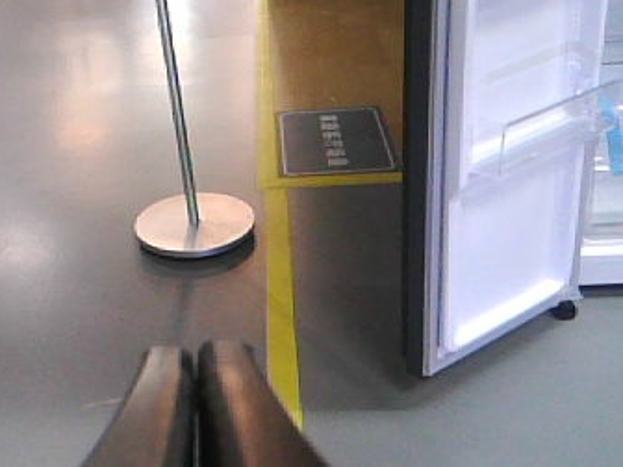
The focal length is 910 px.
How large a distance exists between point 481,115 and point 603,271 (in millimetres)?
584

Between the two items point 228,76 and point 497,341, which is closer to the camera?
point 497,341

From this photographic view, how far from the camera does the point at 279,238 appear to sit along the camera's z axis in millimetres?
2031

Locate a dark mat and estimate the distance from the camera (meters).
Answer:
(336, 139), 2.502 meters

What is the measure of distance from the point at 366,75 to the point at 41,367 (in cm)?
164.8

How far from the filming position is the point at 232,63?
311.5 centimetres

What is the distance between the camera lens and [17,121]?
274.3 centimetres

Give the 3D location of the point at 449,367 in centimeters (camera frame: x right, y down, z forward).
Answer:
(22.8, 22.5, 160.6)

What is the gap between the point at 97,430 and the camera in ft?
4.878

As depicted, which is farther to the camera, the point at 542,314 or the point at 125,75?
the point at 125,75

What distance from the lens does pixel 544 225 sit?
5.177ft

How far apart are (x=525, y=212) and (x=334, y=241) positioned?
56.3 centimetres

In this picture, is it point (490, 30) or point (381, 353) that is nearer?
point (490, 30)

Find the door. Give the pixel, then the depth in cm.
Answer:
(529,54), 136.1 cm

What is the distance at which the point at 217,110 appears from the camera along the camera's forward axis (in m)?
2.746

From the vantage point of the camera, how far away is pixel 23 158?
2.488 meters

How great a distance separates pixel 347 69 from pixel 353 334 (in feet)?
4.852

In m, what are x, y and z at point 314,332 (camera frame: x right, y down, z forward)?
(0.003, 0.182, 1.710)

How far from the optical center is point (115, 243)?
2037 mm
